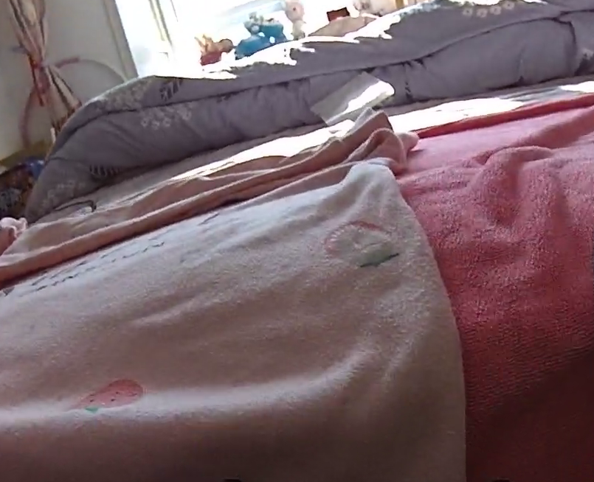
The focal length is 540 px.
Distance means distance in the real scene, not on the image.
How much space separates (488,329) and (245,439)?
0.077m

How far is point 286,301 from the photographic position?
0.191m

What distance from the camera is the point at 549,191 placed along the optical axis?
204mm

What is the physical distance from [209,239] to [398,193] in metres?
0.090

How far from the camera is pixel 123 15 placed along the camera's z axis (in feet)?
8.814

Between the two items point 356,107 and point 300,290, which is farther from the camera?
point 356,107

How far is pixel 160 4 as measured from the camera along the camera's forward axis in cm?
321.8

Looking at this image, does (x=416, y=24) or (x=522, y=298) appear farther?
(x=416, y=24)

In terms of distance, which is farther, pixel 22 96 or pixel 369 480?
pixel 22 96

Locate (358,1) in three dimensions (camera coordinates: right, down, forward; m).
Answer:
(0.276, -1.251, 2.658)

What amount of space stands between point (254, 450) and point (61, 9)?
10.185ft

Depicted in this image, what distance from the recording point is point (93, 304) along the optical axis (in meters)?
0.241

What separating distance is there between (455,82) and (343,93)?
223 mm

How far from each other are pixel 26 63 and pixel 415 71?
2.415 meters

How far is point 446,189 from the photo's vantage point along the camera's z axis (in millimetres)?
235

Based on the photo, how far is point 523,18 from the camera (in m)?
1.011

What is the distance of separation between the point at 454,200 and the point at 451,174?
1.32 inches

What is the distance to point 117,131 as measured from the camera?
4.213ft

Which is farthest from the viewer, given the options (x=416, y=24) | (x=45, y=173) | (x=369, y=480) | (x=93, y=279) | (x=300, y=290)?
(x=45, y=173)

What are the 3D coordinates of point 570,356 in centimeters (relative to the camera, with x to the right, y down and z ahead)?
(7.8, 3.1, 14.2)

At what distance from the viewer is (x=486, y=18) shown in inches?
41.09

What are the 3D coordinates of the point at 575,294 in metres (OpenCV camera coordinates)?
(0.084, 0.014, 0.152)

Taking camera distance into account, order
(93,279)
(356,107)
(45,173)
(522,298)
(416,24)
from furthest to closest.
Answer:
(45,173) > (416,24) > (356,107) > (93,279) > (522,298)
